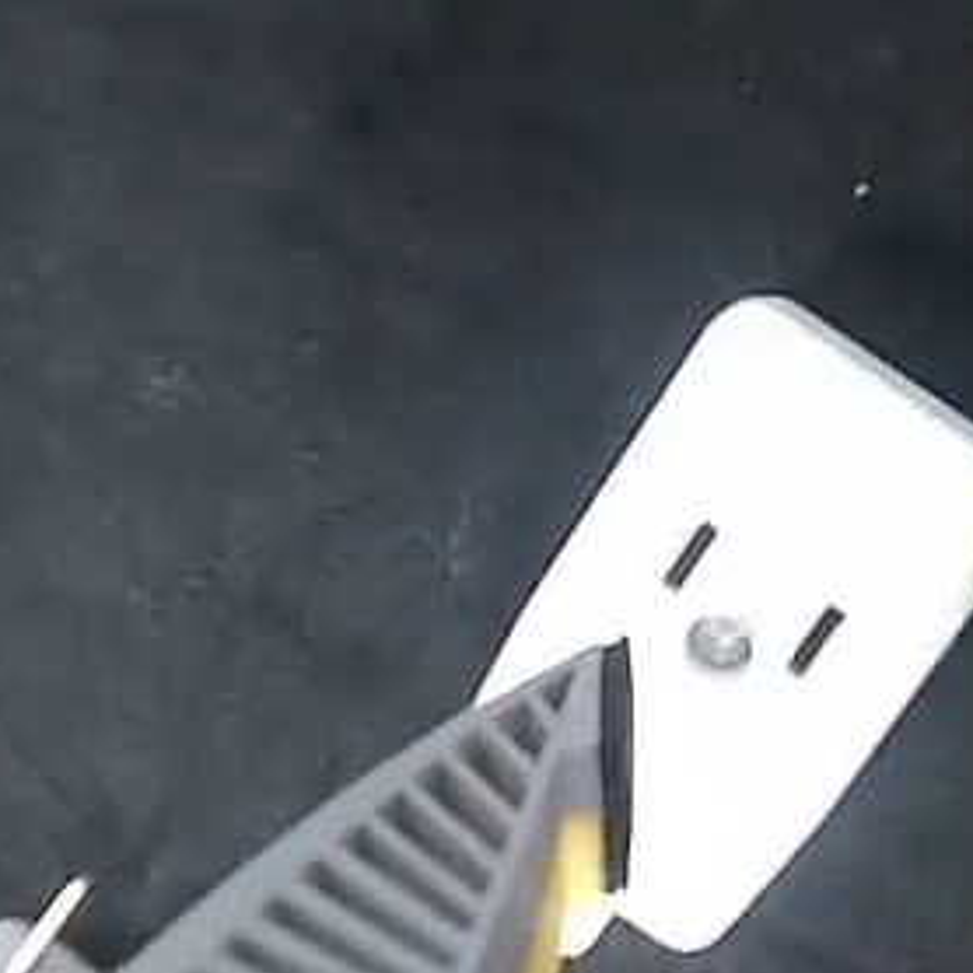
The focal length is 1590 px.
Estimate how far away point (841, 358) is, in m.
0.125
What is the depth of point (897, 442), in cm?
12.4
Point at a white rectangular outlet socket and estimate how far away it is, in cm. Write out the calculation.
Location: (803, 505)
Endpoints: (579, 524), (887, 730)
Size in pixels = √((887 - 579)² + (730 - 524)²) = 371 px
True size ≈ 3.0 cm
Depth = focal length × true size / size in pixels = 1590 × 3.0 / 371 = 12.9 cm
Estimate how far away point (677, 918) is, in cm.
13.4
